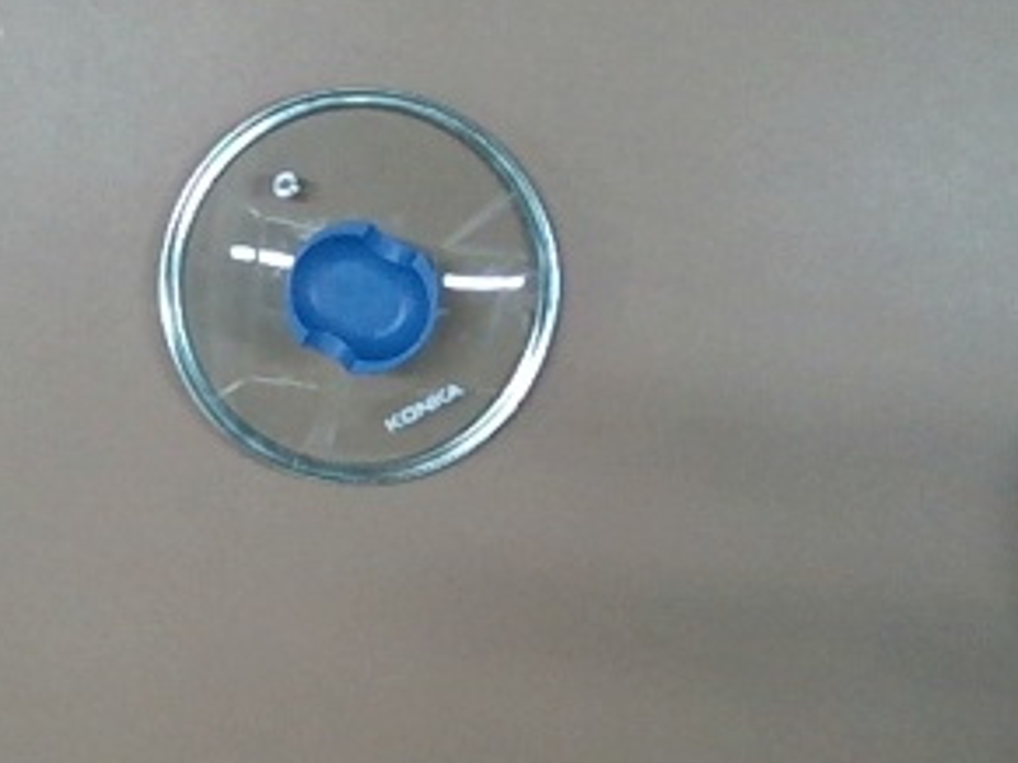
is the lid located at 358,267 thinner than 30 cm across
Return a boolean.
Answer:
True
